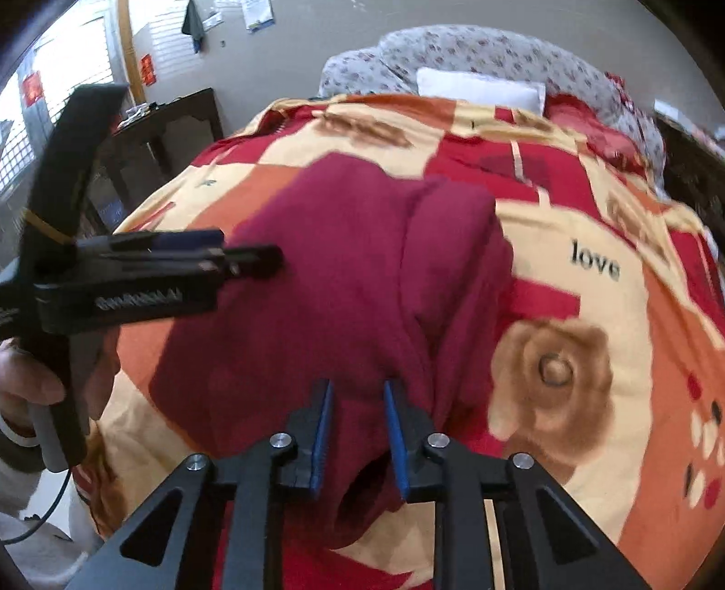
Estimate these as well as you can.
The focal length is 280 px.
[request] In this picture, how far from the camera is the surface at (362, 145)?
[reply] 33.7 cm
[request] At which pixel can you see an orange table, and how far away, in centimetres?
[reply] not in the image
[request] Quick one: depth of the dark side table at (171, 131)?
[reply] 149.7 cm
